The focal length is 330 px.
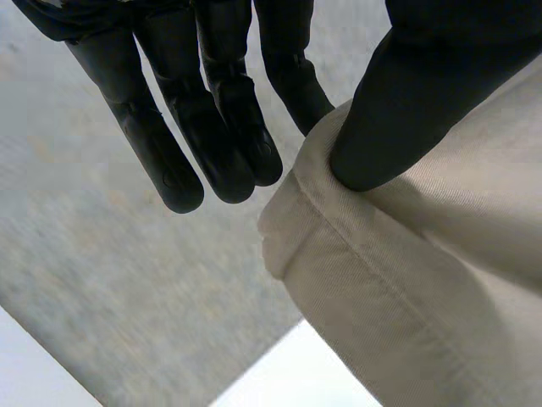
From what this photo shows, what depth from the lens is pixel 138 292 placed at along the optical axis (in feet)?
2.094

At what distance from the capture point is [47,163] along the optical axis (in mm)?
588

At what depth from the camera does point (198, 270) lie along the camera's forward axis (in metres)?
0.669

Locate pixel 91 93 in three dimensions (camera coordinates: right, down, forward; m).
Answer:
(-0.330, -0.207, 0.606)

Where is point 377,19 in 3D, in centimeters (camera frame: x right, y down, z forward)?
(24.5, -43.5, 76.6)

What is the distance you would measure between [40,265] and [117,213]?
159 mm

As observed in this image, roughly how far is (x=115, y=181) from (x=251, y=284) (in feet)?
1.104

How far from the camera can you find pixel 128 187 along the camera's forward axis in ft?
2.051

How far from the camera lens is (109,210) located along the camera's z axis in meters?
0.618

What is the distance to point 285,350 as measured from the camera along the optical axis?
67.7cm

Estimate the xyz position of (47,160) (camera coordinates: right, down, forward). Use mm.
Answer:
(-401, -81, 588)

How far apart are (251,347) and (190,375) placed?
0.134 meters

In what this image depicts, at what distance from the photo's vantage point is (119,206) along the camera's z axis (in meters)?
0.623

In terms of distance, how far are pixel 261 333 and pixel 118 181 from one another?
16.74 inches

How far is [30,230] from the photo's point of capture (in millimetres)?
584

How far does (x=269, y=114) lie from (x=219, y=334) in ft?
1.559

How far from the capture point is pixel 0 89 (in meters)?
0.566
